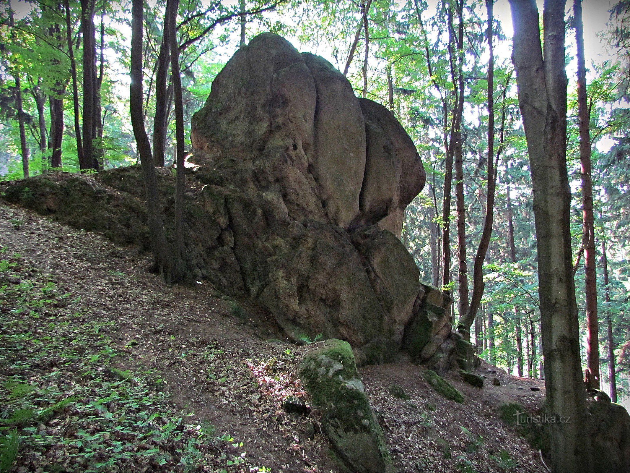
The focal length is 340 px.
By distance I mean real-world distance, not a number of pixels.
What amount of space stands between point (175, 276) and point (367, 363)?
17.3 ft

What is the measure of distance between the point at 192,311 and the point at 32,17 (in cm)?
1331

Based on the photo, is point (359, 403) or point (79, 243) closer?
point (359, 403)

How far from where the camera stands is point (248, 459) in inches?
141

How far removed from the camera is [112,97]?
20391 mm

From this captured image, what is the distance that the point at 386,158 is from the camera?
11.5m

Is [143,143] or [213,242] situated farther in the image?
[213,242]

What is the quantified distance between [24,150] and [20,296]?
1522cm

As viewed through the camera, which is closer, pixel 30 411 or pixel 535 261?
pixel 30 411

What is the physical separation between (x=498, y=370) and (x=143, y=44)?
23.2 meters

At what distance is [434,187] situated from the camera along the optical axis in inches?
789

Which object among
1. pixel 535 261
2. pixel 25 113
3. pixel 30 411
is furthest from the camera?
pixel 535 261

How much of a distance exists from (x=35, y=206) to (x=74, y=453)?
8.08 meters

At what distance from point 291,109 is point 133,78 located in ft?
14.5

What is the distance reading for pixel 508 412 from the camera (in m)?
8.93

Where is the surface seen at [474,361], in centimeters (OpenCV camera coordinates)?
(566, 441, 1210)

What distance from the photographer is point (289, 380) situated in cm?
523

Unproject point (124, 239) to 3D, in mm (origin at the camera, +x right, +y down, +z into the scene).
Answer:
(-4850, 64, 8680)

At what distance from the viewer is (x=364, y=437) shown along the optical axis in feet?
14.8

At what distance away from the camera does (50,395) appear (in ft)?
10.3

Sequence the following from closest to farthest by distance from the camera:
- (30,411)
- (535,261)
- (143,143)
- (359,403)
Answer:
(30,411)
(359,403)
(143,143)
(535,261)

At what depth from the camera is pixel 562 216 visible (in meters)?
4.21

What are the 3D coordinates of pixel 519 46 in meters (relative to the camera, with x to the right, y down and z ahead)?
(2.64, -2.45, 4.42)
